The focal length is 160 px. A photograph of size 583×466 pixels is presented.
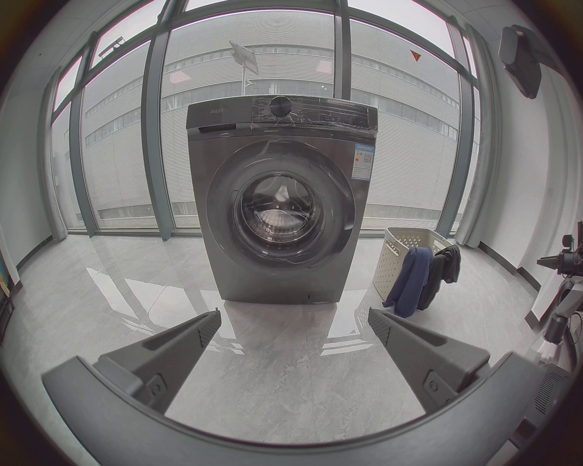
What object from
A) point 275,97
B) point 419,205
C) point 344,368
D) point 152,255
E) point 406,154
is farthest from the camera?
point 419,205

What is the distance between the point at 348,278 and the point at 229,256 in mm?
710

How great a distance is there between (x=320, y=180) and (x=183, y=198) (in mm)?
1301

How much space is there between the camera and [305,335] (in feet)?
1.966

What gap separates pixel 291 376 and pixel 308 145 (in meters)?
0.768

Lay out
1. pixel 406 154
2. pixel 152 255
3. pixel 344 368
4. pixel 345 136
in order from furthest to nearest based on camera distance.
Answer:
pixel 406 154
pixel 152 255
pixel 344 368
pixel 345 136

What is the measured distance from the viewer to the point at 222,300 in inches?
29.15

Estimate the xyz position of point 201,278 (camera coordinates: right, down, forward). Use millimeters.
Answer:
(-548, 278, 868)

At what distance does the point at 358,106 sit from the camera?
1.194 feet

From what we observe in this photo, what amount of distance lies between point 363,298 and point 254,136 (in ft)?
2.932

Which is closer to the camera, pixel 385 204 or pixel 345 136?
pixel 345 136

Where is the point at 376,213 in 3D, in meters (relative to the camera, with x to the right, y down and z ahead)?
(0.820, -0.183, 1.405)

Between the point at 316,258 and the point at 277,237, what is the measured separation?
173 millimetres

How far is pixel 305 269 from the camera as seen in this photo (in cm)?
62.7

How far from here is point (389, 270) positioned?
2.323 feet

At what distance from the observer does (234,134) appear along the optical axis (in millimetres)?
398

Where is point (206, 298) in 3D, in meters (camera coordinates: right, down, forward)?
(-0.450, 0.346, 0.738)

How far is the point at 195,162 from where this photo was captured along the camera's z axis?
1.417 ft

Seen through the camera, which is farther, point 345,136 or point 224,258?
point 224,258

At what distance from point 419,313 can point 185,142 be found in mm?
1966

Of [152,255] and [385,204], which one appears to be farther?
[385,204]

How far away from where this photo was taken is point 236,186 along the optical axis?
0.479m

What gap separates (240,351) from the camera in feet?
1.699
